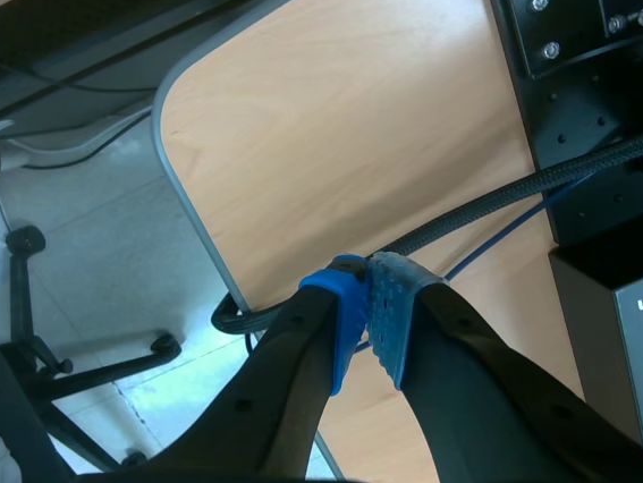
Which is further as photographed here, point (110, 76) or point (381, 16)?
point (110, 76)

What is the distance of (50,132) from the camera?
0.994 m

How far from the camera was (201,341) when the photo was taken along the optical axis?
1.222 metres

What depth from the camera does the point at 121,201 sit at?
1096mm

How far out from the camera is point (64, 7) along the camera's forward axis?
0.418 metres

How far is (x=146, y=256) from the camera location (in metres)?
1.140

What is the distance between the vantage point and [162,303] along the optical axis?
3.871ft

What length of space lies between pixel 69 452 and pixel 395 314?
1465 mm

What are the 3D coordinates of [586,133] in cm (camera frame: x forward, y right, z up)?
(32.2, 19.3, 7.9)

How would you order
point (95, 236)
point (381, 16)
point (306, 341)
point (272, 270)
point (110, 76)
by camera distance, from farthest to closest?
1. point (95, 236)
2. point (110, 76)
3. point (272, 270)
4. point (381, 16)
5. point (306, 341)

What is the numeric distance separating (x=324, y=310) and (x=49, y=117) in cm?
81.5

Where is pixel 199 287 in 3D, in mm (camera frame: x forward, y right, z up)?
(1174, -322, -122)

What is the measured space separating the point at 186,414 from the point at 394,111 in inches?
48.45

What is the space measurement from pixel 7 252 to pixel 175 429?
66.5 centimetres

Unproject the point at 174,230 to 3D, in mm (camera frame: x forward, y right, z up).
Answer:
(1126, -371, 27)

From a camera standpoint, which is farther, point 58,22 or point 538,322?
point 58,22

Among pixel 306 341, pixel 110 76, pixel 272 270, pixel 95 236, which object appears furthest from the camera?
pixel 95 236

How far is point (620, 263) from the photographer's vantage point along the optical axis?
302mm

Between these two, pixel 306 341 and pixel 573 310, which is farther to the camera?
pixel 573 310

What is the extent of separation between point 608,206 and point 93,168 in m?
1.067

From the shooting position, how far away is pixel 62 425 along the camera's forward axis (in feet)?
3.616

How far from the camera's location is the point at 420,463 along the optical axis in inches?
16.21

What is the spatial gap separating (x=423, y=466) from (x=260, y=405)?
40.7cm
